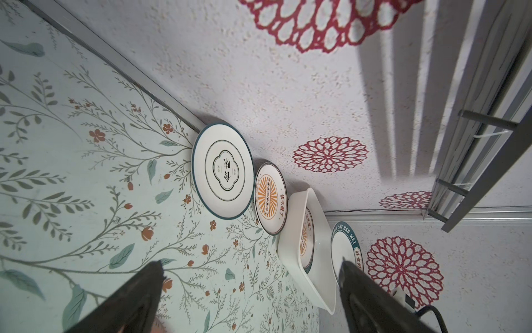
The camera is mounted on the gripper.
How far forward of the tool tip is the ringed white plate located at [222, 162], along the tool axis?
(A) 279mm (B) 569mm (C) 2361mm (D) 1159mm
A
L/R offset to the ringed white plate located at [222, 162] from the tips?
(A) right: 52mm (B) left: 52mm
B
Does the lettered plate located at [270, 188] sit on the left-hand side of the gripper in this picture?
(A) No (B) Yes
A
if the hand moves 900mm straight ahead, does it still fall short of the lettered plate located at [270, 188]
(A) No (B) Yes
A
